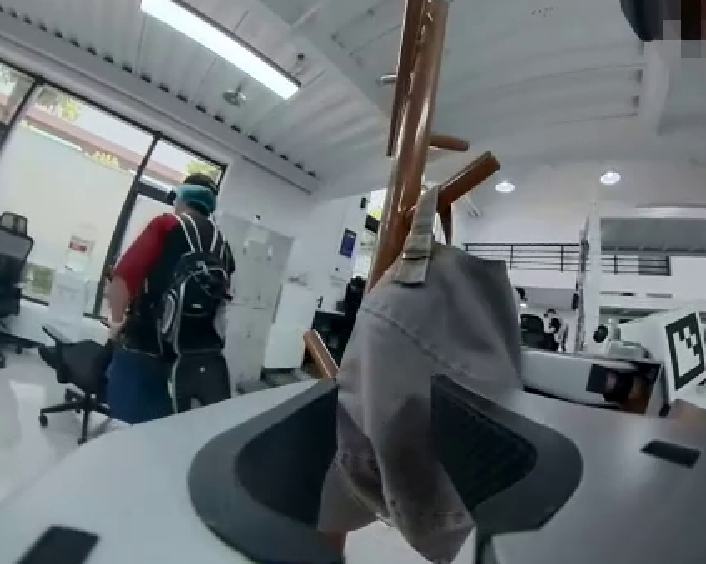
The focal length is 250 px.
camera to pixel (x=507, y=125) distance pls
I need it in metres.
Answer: 1.7 m
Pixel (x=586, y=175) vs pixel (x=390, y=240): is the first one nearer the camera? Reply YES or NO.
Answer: NO
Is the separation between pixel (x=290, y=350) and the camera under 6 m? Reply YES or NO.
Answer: YES
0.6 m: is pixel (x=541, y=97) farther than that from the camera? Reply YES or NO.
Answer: YES
